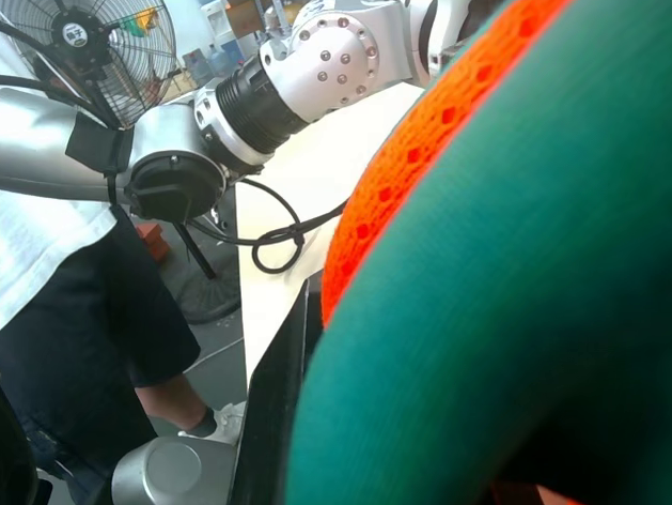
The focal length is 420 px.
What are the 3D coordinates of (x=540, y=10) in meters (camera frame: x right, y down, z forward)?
(0.025, -0.030, 0.051)

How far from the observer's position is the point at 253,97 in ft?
0.827

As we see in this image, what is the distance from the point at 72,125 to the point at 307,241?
214mm

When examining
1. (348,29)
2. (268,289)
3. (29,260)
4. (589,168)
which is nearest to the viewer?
(589,168)

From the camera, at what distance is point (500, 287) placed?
0.050 metres

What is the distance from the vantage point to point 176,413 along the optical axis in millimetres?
894

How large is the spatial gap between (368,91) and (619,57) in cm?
22.0

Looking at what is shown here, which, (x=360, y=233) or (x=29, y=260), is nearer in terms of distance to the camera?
(x=360, y=233)

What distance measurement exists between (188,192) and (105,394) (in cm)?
48.9

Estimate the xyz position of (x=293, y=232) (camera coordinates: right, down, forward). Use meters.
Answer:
(-0.040, -0.019, 0.397)

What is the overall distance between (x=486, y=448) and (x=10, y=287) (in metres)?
0.641

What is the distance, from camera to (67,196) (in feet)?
0.903

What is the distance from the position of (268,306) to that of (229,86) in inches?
6.88

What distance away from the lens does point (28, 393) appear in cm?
54.1

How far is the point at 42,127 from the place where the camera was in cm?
25.5

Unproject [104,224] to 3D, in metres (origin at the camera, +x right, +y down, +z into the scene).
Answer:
(-0.337, -0.041, 0.602)

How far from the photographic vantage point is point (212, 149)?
271mm

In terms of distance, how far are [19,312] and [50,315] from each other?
0.119 ft

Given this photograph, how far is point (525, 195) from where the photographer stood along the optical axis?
1.91 inches

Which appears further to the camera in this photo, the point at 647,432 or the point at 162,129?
the point at 162,129

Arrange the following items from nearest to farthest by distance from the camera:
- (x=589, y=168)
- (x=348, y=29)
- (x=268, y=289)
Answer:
(x=589, y=168), (x=348, y=29), (x=268, y=289)

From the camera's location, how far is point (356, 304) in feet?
0.183

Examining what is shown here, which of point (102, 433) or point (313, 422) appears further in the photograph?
point (102, 433)
